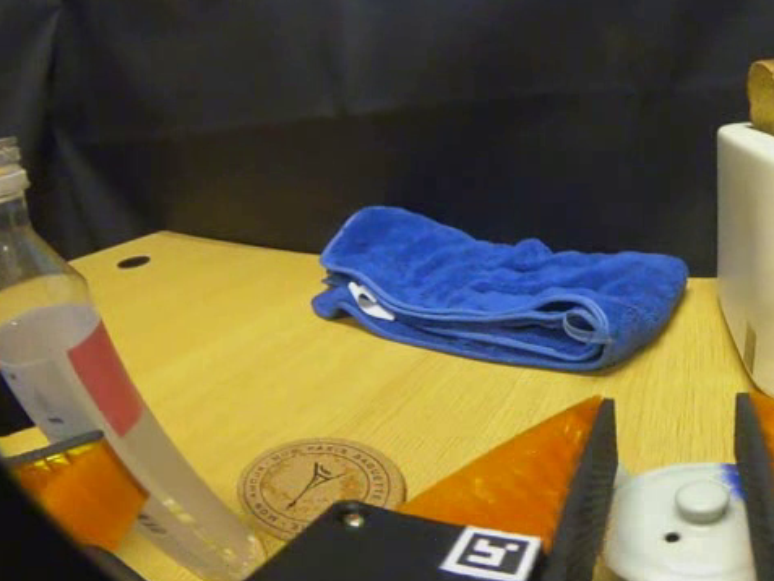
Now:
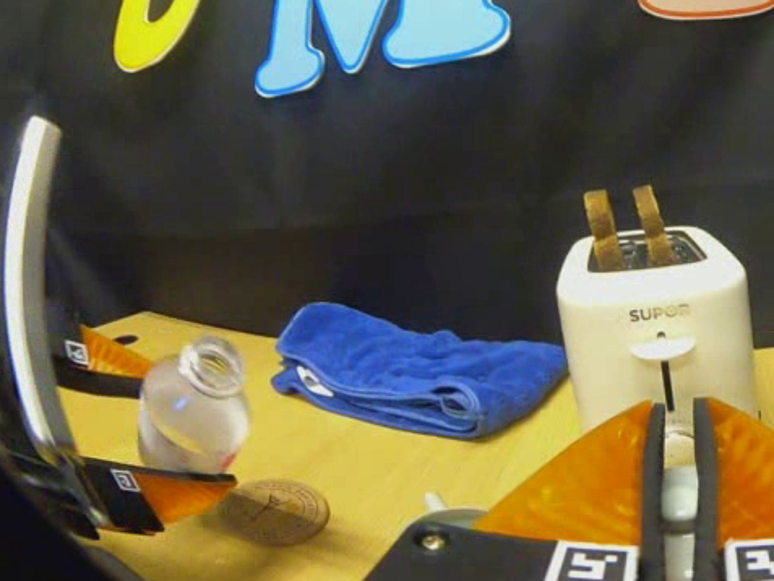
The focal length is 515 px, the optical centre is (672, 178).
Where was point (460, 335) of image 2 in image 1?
[550, 245]
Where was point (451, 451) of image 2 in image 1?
[564, 389]
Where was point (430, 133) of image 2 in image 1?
[543, 6]
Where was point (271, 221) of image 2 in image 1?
[328, 111]
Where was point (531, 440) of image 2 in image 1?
[662, 372]
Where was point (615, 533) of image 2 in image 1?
on the gripper
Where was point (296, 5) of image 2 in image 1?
out of view
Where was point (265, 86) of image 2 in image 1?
out of view
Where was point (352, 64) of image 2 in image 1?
out of view
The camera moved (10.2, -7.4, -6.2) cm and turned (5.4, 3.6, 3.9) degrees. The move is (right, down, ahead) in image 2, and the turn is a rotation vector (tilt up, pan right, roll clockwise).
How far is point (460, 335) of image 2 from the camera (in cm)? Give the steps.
In image 1: (550, 245)
Lens distortion: too large to triangulate
Depth by eye: about 53.7 cm
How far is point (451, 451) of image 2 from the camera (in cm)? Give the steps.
In image 1: (564, 389)
Lens distortion: too large to triangulate
Depth by eye: about 33.0 cm
